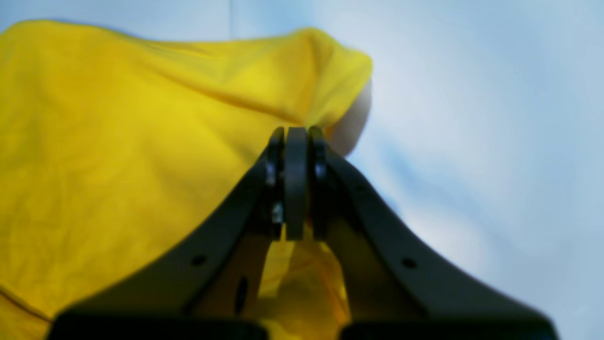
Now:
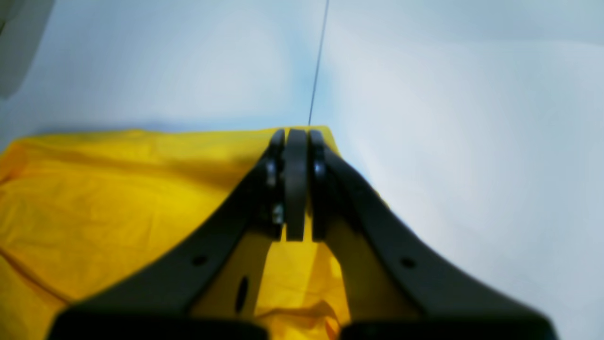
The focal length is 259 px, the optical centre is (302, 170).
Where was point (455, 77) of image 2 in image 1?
out of view
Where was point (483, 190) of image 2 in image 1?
[500, 75]
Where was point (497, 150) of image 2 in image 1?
[518, 14]
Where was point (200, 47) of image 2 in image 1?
out of view
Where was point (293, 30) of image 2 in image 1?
out of view
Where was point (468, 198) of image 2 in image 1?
[479, 91]
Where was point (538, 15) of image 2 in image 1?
out of view
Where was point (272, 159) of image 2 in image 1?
on the gripper
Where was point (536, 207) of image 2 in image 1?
[578, 90]
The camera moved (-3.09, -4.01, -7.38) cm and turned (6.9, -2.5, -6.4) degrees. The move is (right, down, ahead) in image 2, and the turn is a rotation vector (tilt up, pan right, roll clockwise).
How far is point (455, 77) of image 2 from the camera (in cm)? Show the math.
In image 1: out of view, so can't triangulate
Depth ~ 24.0 cm
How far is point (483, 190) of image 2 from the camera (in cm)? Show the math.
In image 1: (500, 75)
Lens distortion: small
With the camera's turn undone = (500, 75) rotated by (-6.9, 2.5, 6.4) degrees = (520, 129)
Disparity in y = 129 - 190 = -61 px
Pixels from centre = 129 - 170 = -41 px
Depth = (focal length * move down - pixels from centre * move ahead) / disparity = (259 * (-4.01) - (-41) * (-7.38)) / (-61) = (-1038.59 - 302.58) / (-61) = -1341.17 / (-61) = 22.0 cm
